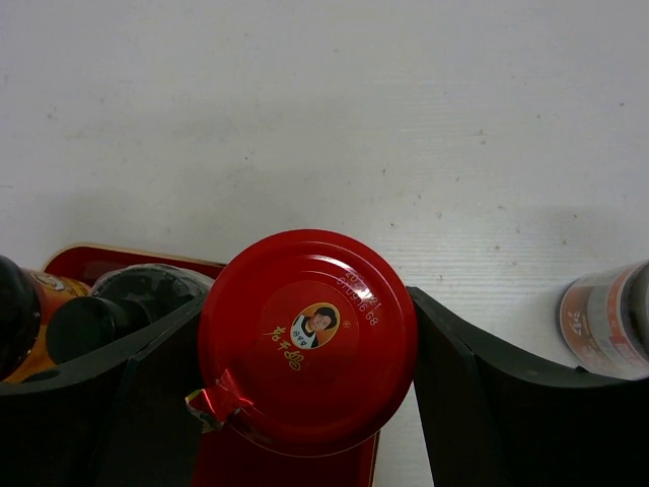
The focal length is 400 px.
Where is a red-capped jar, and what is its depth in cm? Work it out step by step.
Position in the image: (307, 332)
Edge pixels: (289, 453), (326, 231)
Apparent size = sqrt((326 - 289)**2 + (453 - 231)**2) = 225 px
True size ~ 6.4 cm
Distance from the camera = focal length * true size / apparent size = 400 * 6.4 / 225 = 11.4 cm
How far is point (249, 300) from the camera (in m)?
0.118
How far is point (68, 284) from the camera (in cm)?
21.1
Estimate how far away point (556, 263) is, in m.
0.266
